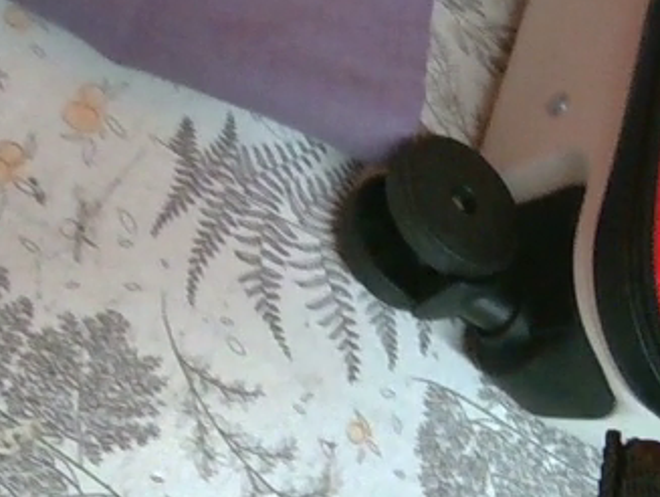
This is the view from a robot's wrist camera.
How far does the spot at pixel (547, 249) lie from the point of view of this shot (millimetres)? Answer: 299
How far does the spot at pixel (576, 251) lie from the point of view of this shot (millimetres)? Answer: 271
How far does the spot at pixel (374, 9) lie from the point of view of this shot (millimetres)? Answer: 315
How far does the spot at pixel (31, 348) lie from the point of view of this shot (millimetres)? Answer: 247
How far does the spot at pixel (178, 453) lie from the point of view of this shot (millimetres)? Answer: 266
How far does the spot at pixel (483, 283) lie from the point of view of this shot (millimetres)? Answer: 293
